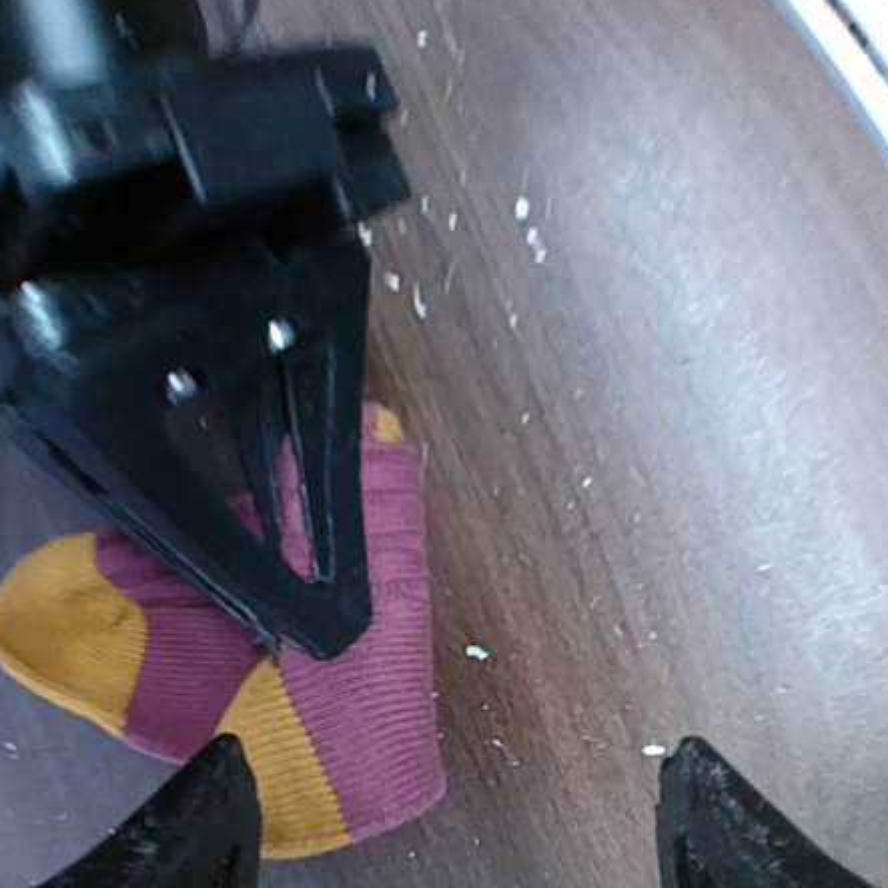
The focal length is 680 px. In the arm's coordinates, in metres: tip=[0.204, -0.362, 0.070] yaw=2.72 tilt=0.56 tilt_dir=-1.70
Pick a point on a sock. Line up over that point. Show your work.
Sock: pixel (93, 622)
Going straight down, the gripper lands at: (505, 677)
Offset right in the image ≈ -0.108 m
Offset up in the image ≈ 0.008 m
Image right, in the arm's axes = (cos(yaw), sin(yaw)) = (cos(2.72), sin(2.72)) = (-0.912, 0.409)
Image up, in the arm's axes = (-sin(yaw), cos(yaw)) = (-0.409, -0.912)
Move = offset right * image right + offset up * image up = -0.108 * (-0.912, 0.409) + 0.008 * (-0.409, -0.912) = (0.095, -0.051) m
New position = tip + move = (0.204, -0.362) + (0.095, -0.051) = (0.299, -0.413) m
Distance to move = sqrt(0.095^2 + (-0.051)^2) = 0.108 m
Lined up before the move (within 0.02 m)? 0.108 >= 0.02, so no
